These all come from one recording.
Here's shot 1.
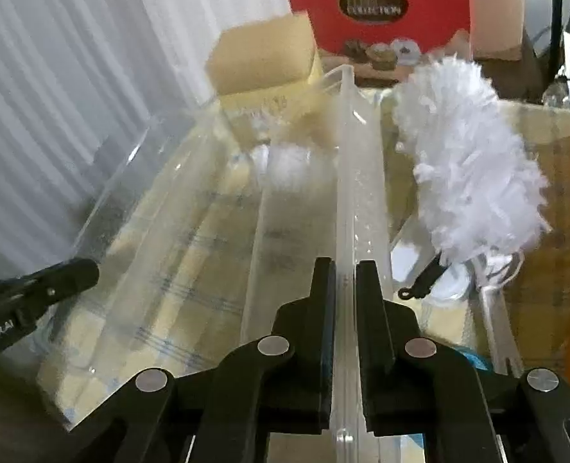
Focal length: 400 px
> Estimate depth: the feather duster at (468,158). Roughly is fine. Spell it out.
Twenty centimetres.
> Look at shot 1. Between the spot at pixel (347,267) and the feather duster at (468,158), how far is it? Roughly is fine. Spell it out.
Thirteen centimetres.
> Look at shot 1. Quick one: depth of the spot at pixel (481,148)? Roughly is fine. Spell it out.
Twenty centimetres.
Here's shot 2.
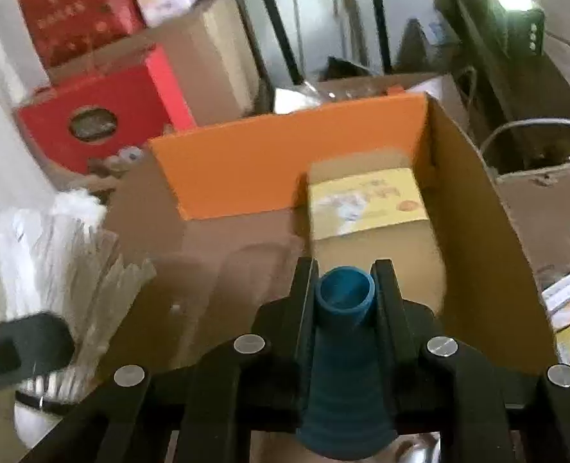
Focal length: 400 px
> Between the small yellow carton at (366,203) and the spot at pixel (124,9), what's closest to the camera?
The small yellow carton at (366,203).
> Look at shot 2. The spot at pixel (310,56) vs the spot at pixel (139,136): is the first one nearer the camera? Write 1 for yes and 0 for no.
0
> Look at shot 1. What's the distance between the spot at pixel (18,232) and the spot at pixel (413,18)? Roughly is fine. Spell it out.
Sixty-seven centimetres.
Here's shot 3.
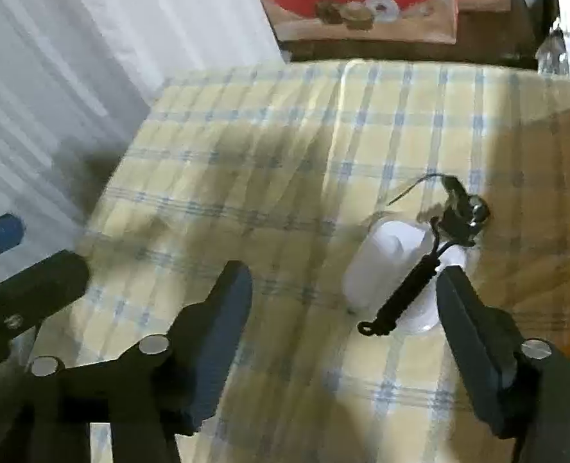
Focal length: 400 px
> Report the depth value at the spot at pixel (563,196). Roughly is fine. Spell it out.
Twenty centimetres.
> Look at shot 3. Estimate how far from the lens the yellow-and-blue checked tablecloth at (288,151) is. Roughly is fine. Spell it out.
Twenty-nine centimetres.
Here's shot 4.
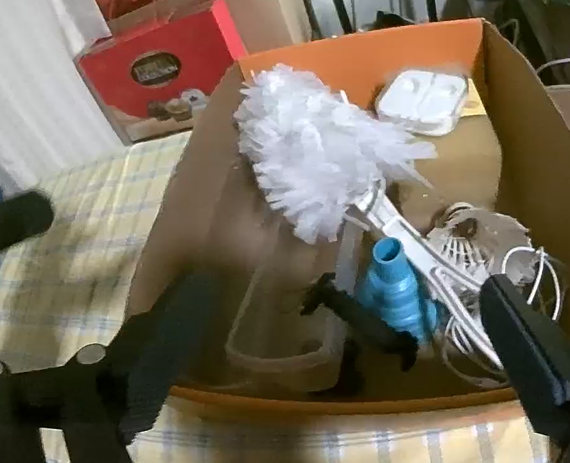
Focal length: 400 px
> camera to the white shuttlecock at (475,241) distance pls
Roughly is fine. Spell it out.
Twenty-four centimetres.
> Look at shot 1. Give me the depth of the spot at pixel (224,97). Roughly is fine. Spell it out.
Twenty-nine centimetres.
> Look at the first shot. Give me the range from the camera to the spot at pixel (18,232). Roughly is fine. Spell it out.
Forty-six centimetres.
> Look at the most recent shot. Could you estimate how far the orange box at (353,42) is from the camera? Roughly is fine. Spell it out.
Thirty-one centimetres.
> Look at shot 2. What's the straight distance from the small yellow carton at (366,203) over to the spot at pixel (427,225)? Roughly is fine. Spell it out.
Four centimetres.
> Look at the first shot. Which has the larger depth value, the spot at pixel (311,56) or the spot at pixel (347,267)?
The spot at pixel (311,56).
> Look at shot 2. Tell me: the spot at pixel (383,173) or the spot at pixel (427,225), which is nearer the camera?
The spot at pixel (427,225).
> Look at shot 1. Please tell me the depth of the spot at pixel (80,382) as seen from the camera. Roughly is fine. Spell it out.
Twenty-eight centimetres.
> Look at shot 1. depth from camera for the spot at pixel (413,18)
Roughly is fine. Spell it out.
Fifty-four centimetres.
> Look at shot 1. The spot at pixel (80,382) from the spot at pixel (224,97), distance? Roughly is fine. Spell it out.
Twenty-six centimetres.
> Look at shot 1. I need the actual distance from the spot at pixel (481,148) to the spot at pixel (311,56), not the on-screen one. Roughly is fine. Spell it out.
Fourteen centimetres.
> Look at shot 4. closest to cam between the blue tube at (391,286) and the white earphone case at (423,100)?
The blue tube.
